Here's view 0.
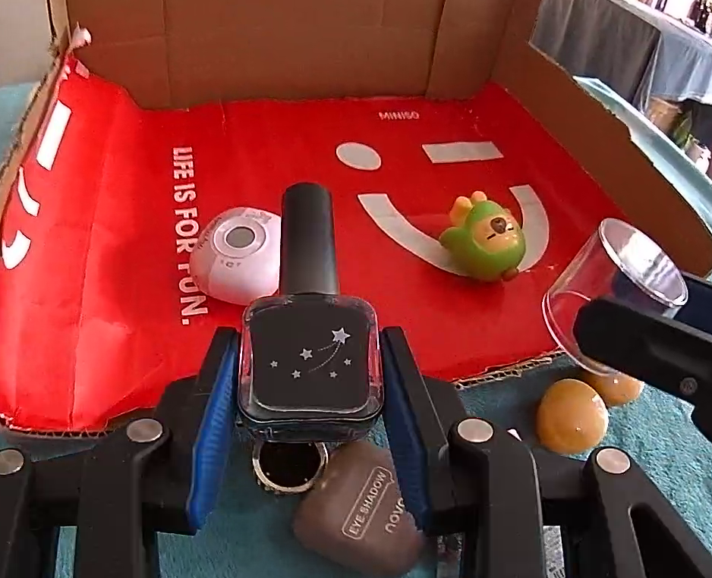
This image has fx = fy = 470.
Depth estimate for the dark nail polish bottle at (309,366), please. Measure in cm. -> 11.0 cm.
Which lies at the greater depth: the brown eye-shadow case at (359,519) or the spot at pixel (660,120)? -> The spot at pixel (660,120).
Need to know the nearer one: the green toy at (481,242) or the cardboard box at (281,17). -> The green toy.
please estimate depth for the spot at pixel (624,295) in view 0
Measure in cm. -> 11.6 cm.
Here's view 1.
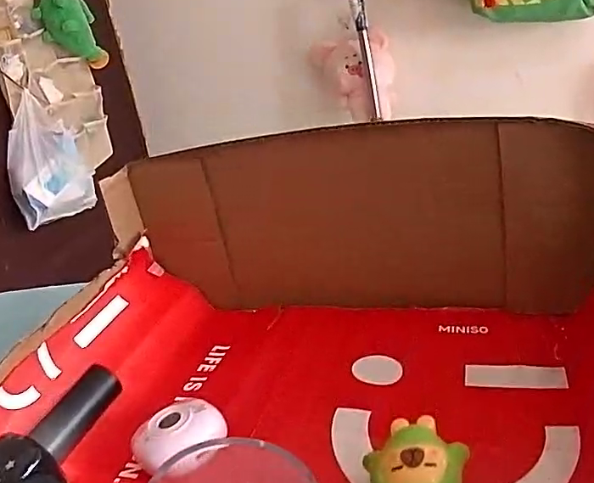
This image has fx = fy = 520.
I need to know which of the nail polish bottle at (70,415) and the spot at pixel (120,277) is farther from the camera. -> The spot at pixel (120,277).
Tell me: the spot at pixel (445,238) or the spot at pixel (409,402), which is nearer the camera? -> The spot at pixel (409,402).
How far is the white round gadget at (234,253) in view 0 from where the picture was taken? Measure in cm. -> 20.9 cm.
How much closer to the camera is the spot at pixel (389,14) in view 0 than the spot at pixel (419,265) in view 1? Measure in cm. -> 5.7 cm.
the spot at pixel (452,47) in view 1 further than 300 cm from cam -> No.
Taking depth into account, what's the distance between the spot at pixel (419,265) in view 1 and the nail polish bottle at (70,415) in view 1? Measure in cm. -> 26.6 cm.
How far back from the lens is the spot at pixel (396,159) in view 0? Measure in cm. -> 32.5 cm.
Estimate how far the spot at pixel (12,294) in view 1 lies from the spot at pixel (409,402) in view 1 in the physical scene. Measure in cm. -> 54.8 cm.
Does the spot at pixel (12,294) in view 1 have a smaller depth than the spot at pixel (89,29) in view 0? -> No.
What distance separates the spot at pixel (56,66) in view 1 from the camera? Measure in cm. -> 114.6 cm.
